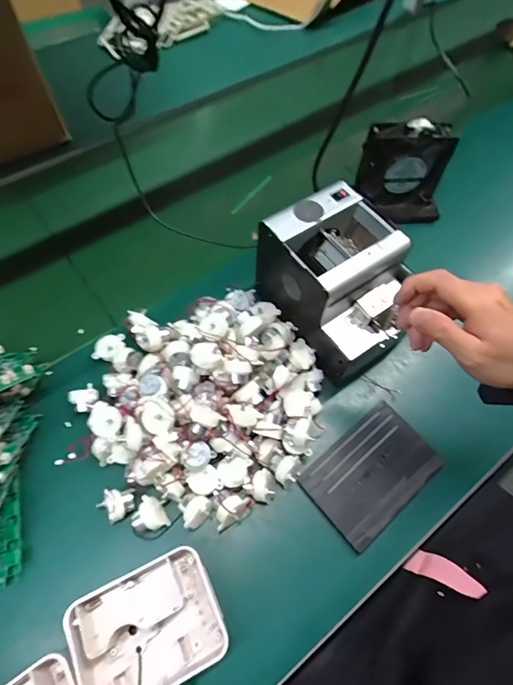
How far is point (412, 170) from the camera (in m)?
0.565
